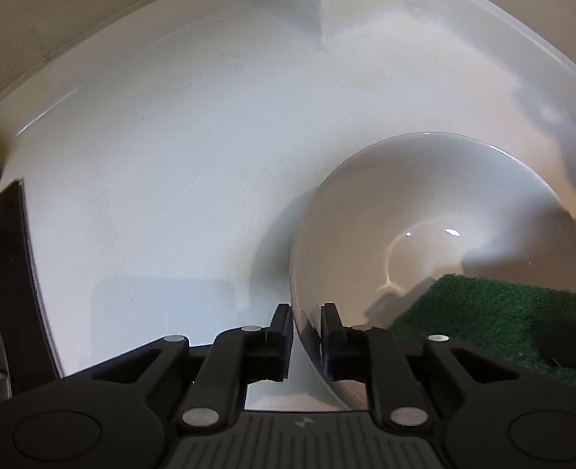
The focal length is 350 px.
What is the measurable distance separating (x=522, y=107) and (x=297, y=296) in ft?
0.907

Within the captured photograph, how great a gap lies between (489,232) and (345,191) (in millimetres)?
93

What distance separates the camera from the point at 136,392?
6.4cm

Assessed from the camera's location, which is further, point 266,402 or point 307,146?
point 307,146

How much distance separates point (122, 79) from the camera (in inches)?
12.67

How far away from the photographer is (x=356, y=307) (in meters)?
0.188

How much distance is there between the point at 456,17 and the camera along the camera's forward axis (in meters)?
0.292

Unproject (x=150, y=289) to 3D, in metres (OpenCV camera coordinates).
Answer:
(-0.091, 0.036, 0.213)

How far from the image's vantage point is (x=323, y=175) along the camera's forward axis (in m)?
0.238

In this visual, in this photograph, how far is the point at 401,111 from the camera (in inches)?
10.20

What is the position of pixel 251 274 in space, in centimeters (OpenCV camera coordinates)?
(-2.3, 2.4, 21.1)

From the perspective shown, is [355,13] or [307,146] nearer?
[307,146]

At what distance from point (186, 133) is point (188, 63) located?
0.341 feet

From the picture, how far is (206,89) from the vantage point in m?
0.296

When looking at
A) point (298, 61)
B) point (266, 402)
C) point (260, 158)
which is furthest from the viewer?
point (298, 61)

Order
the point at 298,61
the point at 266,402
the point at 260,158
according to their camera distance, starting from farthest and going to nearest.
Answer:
the point at 298,61, the point at 260,158, the point at 266,402

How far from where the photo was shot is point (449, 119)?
0.251 metres

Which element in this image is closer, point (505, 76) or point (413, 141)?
point (413, 141)

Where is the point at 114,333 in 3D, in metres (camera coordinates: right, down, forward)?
(-0.114, 0.065, 0.201)

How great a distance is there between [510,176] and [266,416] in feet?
0.595

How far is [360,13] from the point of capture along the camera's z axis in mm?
303

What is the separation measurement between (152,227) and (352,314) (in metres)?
0.149

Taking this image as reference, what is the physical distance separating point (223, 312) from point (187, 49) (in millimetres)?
289
